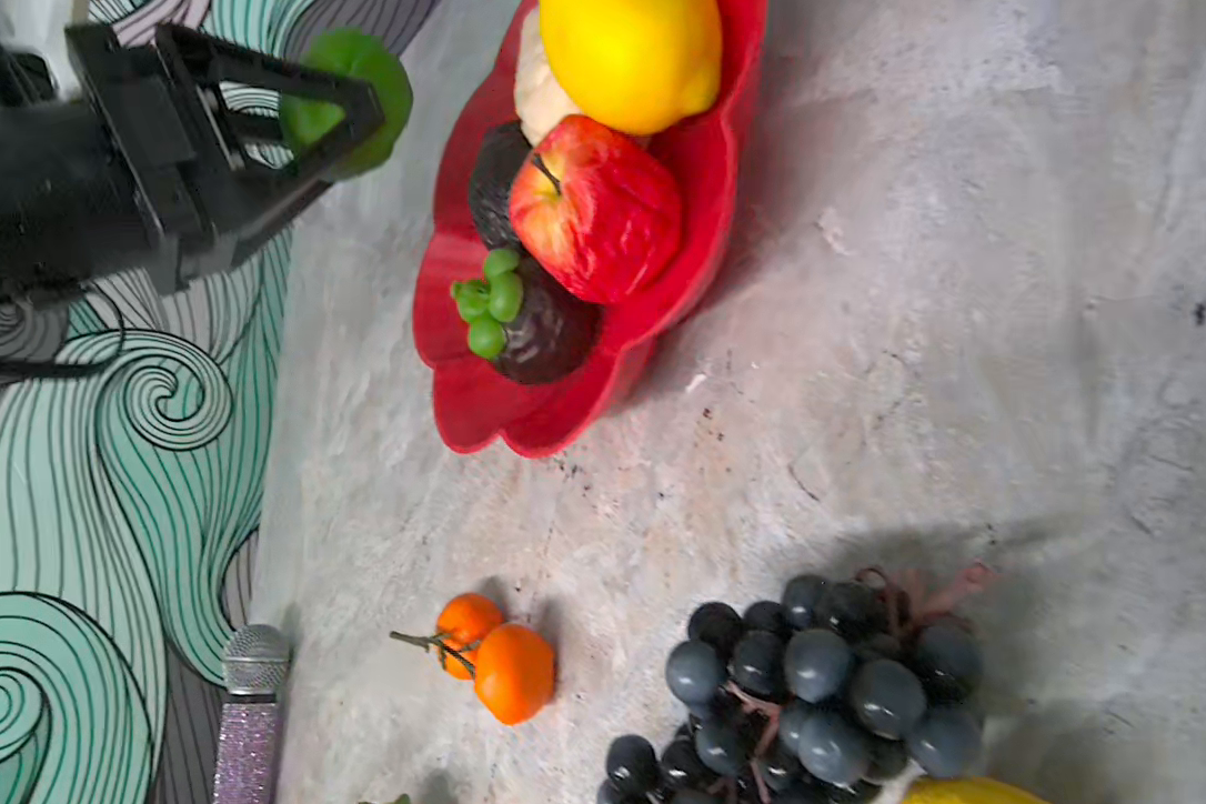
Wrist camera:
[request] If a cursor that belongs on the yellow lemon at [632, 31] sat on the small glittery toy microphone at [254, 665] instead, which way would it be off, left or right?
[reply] left
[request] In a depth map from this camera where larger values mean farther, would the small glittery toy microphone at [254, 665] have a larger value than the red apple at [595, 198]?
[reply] yes
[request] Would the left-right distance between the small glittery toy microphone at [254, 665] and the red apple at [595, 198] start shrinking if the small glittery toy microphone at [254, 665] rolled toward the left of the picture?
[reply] no
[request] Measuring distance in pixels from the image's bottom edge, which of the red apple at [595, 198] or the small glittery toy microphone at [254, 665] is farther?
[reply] the red apple
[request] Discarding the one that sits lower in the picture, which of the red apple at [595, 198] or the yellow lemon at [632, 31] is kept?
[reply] the yellow lemon
